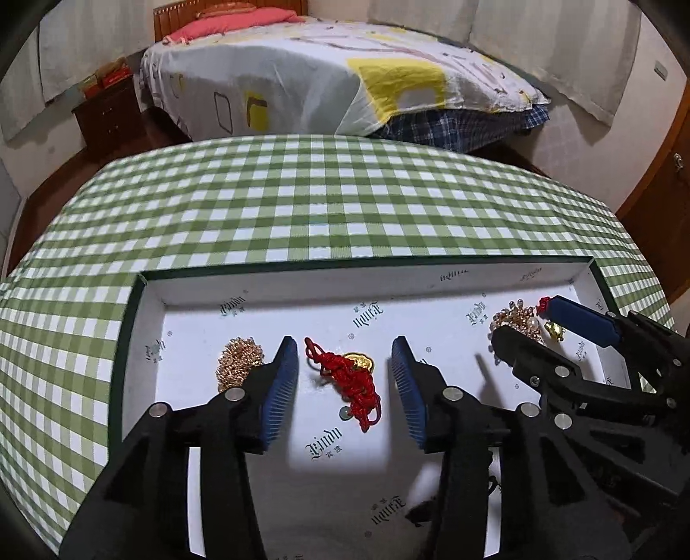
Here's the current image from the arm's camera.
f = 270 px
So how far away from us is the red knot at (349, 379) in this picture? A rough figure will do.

12 cm

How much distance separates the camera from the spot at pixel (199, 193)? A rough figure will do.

22 cm

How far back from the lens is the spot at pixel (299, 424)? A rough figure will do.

11 cm

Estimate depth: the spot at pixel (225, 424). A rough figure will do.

6 cm

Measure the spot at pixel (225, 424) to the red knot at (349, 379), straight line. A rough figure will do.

7 cm

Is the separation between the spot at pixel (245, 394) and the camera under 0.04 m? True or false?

false

